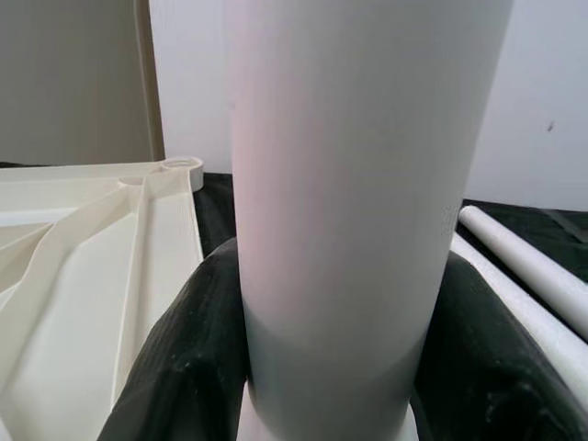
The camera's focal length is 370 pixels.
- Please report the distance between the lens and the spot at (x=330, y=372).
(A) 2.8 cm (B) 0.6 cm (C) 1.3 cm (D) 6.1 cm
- D
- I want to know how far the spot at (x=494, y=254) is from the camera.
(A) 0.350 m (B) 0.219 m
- A
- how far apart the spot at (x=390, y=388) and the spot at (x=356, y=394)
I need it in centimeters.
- 0.6 cm.
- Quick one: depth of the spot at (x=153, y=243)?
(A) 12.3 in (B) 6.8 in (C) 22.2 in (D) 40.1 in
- A
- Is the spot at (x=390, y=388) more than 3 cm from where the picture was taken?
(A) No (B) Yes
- B
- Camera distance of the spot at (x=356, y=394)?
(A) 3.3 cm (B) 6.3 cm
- B
